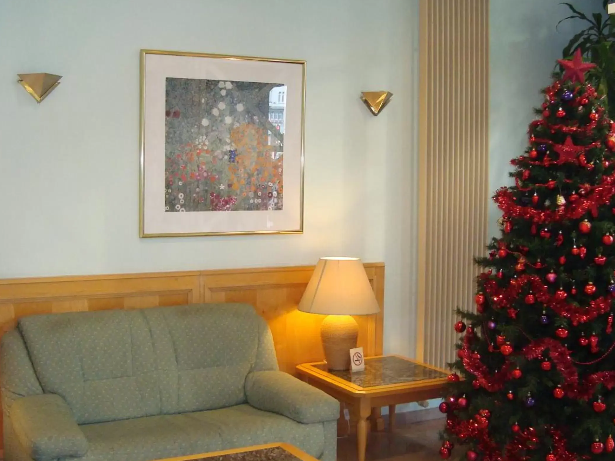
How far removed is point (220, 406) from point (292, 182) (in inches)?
52.2

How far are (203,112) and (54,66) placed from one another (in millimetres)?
788

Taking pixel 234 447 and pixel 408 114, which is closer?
pixel 234 447

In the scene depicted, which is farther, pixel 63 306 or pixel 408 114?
pixel 408 114

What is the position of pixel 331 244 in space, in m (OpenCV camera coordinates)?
(0.14, 0.08, 4.92)

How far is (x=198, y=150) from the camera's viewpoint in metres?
4.44

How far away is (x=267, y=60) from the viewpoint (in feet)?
15.2

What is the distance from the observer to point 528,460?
375 cm

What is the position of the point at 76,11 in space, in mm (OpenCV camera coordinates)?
(-1126, -1069, 4126)

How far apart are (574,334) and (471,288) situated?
5.00 ft

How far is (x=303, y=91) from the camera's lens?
186 inches

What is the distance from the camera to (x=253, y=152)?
15.1 feet

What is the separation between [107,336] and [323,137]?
1.71 metres

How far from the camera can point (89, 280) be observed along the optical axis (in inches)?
165

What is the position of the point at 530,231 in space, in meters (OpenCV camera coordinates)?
(1.02, 0.01, 3.89)

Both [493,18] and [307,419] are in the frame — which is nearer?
[307,419]

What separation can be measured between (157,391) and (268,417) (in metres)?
0.56

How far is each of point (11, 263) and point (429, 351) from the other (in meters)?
2.53

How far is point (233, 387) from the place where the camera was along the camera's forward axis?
419cm

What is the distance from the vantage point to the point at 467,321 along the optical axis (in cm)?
480

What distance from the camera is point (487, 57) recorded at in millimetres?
5245
